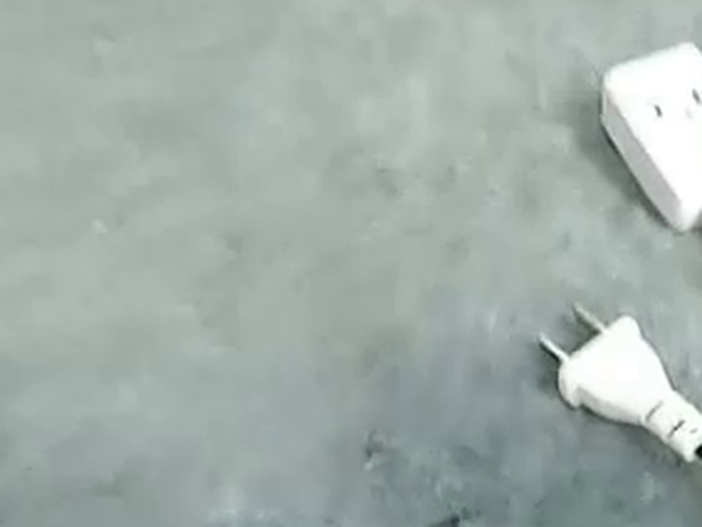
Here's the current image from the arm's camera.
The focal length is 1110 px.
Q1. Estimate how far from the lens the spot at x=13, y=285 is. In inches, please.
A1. It's roughly 13.1 in from the lens.

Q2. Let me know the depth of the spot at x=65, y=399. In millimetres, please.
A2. 304 mm or so.

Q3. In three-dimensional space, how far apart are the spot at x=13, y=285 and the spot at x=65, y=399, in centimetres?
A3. approx 4.5 cm

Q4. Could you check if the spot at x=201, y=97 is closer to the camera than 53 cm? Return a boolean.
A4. True

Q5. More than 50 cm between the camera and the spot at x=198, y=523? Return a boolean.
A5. False

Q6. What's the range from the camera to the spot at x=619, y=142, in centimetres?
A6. Its depth is about 31.4 cm.

